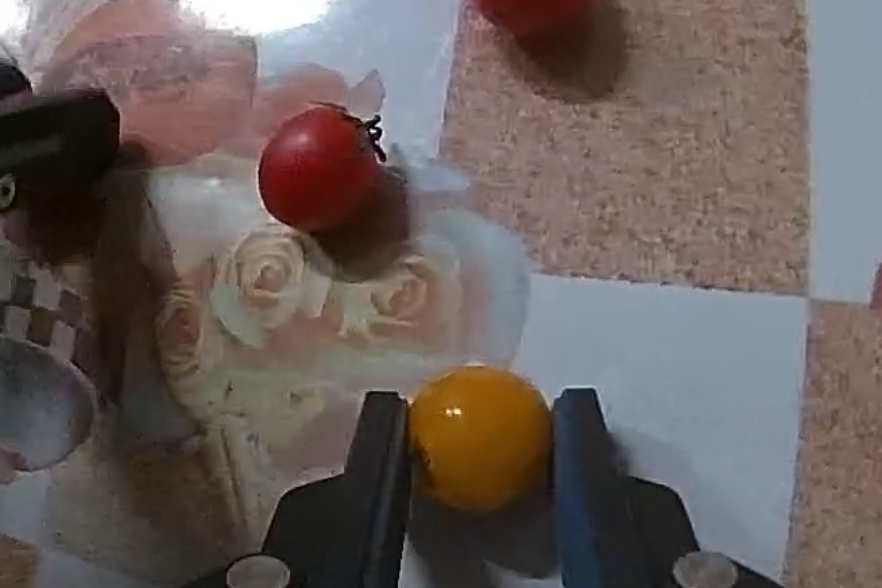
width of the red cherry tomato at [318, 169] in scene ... 20 millimeters.
